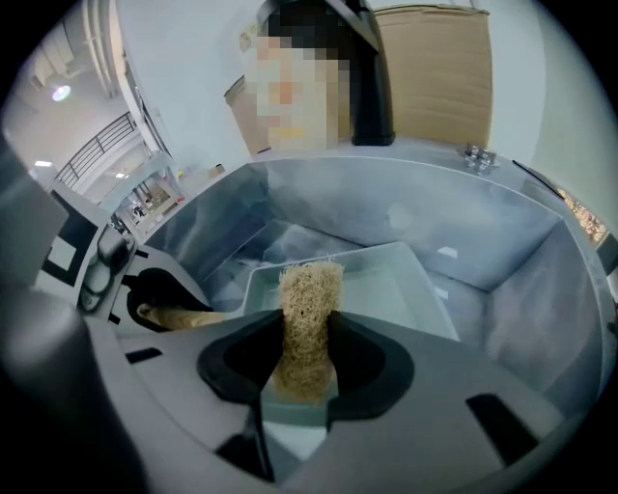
> depth of the spot at pixel (x=395, y=307)
(Unit: mm) A rough figure will do.
Around 142 mm.
> How far does the spot at pixel (x=395, y=307) sit from the spot at pixel (x=275, y=210) (mm)? A rough figure will do.
Around 275 mm.
> How far does the camera sit from the spot at pixel (x=197, y=245) (mm)? A rough figure will do.
Around 213 mm.
> What's the range from the camera to the spot at pixel (x=402, y=299) (mm)? A rough figure will do.
Around 143 mm.
